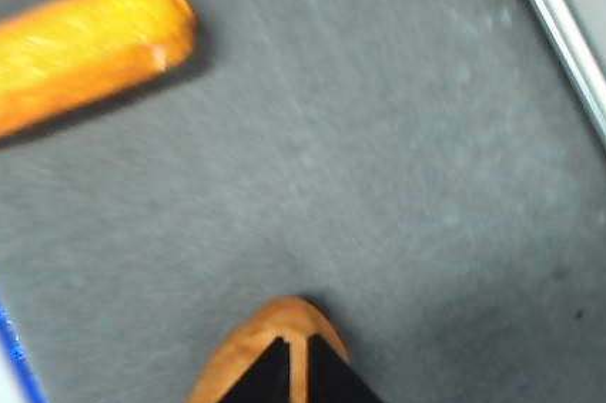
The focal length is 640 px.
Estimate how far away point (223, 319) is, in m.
0.31
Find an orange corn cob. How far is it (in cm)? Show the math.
Position in the image: (42, 61)
Endpoints: (18, 16), (57, 114)
Apparent span = sqrt((57 - 18)^2 + (114 - 16)^2) = 105 px
Physical span ≈ 4.4 cm
Distance = focal length * physical span / apparent span = 640 * 4.4 / 105 = 26.8 cm
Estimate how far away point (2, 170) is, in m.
0.30
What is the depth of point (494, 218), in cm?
34.4
